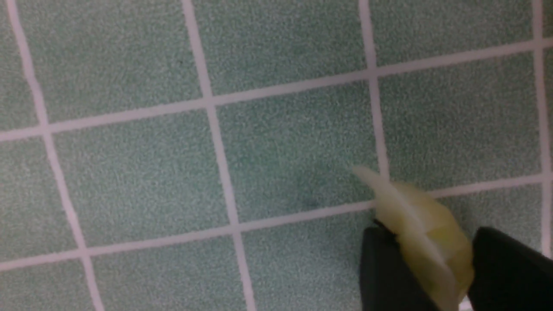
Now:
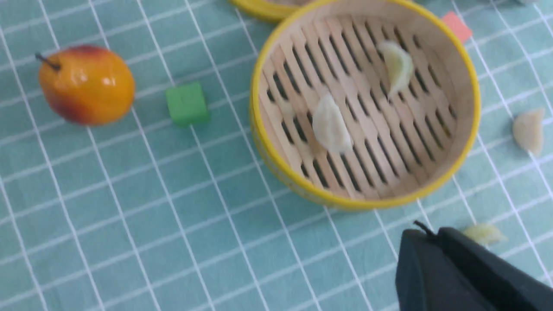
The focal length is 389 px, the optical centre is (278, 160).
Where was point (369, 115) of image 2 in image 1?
out of view
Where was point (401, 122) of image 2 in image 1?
out of view
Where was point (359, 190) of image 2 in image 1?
out of view
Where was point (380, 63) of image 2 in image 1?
out of view
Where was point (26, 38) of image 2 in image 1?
out of view
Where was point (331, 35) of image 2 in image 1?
out of view
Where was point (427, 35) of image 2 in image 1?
out of view
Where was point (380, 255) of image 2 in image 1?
out of view
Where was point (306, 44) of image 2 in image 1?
out of view
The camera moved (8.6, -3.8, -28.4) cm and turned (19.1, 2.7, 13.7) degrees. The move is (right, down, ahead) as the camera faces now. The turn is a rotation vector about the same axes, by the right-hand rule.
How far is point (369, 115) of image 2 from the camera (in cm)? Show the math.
In image 1: out of view, so can't triangulate
Depth by eye ≈ 40.9 cm
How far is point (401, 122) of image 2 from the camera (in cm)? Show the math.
In image 1: out of view, so can't triangulate
Depth by eye ≈ 40.9 cm
